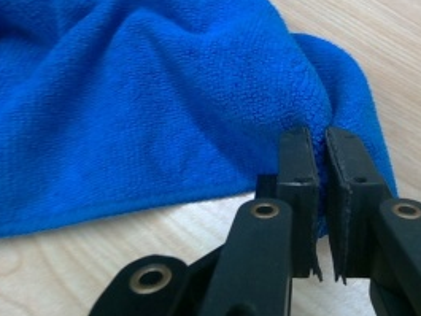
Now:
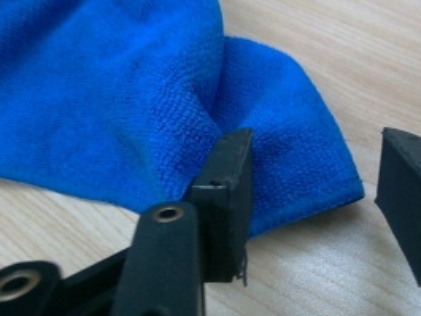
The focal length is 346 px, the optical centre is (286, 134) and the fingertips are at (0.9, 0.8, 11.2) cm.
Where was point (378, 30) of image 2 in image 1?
[382, 27]
